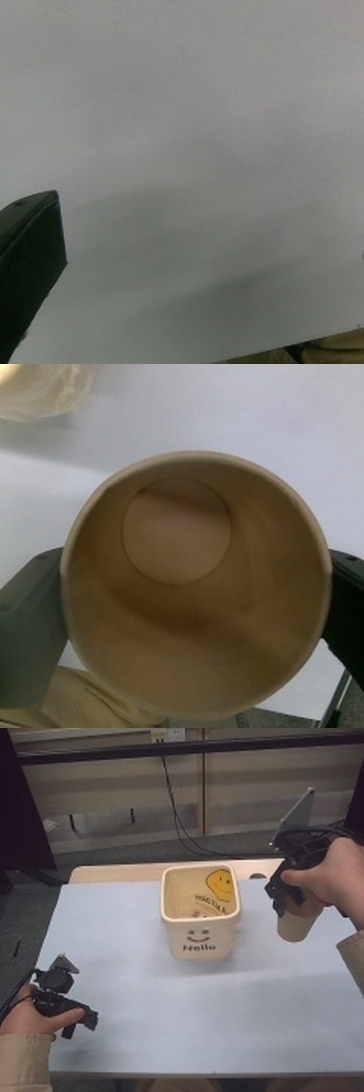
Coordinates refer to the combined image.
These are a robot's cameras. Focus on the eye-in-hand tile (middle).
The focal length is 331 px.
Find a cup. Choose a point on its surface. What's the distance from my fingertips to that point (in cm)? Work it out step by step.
Where the fingertips would meet: at (187, 565), depth ≈ 11.2 cm
Cup: at (197, 584), depth ≈ 17.7 cm
Forward = object depth − fingertip depth = 17.7 − 11.2 = 6.5 cm
Right of the fingertips ≈ 1.1 cm
Down from the fingertips ≈ 1.4 cm
Straight-line distance = √(forward² + right² + down²) = √(6.5² + 1.1² + 1.4²) = 6.7 cm
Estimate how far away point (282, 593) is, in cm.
10.9
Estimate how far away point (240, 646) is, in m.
0.12
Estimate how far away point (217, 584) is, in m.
0.17
